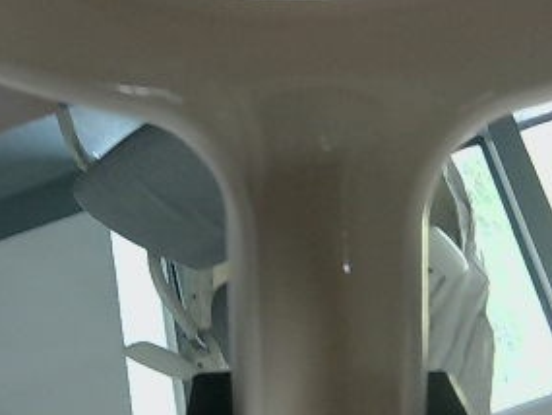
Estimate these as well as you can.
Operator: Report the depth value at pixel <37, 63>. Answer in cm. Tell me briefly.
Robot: From where the picture was taken, pixel <37, 63> is about 13.8 centimeters away.
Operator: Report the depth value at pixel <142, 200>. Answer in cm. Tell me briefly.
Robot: From where the picture was taken, pixel <142, 200> is about 182.7 centimeters away.
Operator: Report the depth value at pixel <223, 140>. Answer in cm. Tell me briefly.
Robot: From where the picture was taken, pixel <223, 140> is about 13.6 centimeters away.
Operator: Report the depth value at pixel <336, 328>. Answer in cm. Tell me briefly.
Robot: From where the picture was taken, pixel <336, 328> is about 13.1 centimeters away.
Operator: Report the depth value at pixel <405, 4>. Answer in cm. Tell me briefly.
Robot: From where the picture was taken, pixel <405, 4> is about 17.8 centimeters away.
